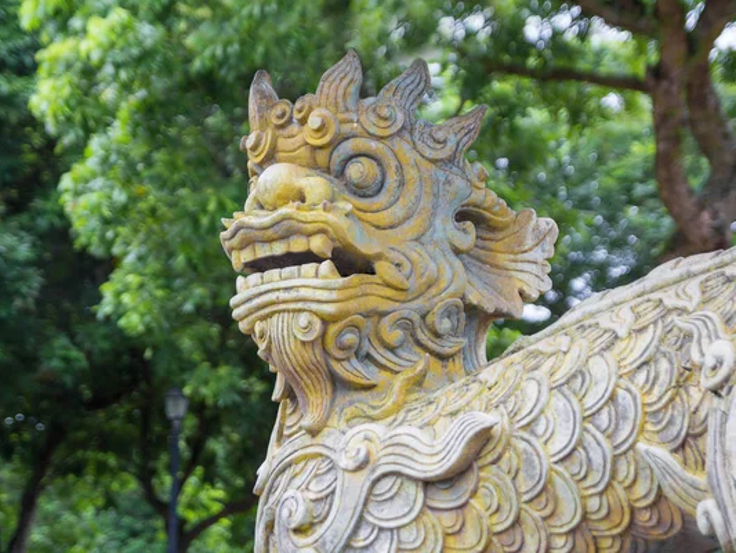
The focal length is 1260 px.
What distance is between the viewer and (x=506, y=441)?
2.87m

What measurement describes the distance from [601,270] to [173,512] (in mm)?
3669

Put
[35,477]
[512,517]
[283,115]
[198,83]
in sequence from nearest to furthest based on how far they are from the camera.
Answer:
1. [512,517]
2. [283,115]
3. [198,83]
4. [35,477]

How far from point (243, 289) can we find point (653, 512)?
3.88ft

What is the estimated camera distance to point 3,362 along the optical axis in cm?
917

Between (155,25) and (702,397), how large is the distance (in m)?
4.87

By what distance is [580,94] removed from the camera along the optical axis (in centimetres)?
799

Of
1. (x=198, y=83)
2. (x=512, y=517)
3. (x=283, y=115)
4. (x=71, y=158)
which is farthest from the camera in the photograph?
(x=71, y=158)

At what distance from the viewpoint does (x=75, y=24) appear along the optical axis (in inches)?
279

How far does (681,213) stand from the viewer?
6.43 metres

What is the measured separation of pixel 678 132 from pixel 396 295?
3.70 meters

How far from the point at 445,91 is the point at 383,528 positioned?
5643 mm

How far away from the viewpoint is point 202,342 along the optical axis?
7.66 m

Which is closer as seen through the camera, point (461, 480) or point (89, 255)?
point (461, 480)

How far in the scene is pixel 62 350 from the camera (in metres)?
9.30

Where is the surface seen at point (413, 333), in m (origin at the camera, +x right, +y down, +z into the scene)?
(0.12, 0.15, 3.28)

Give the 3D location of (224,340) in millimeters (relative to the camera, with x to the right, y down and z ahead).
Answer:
(-939, 420, 8225)

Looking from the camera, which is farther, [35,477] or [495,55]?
[35,477]

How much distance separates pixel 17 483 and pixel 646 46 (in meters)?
9.19

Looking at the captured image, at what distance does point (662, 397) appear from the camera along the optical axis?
266cm

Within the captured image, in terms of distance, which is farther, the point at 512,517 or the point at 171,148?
the point at 171,148

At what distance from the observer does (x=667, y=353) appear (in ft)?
8.86

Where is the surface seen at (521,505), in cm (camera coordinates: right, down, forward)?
(34, 51, 281)
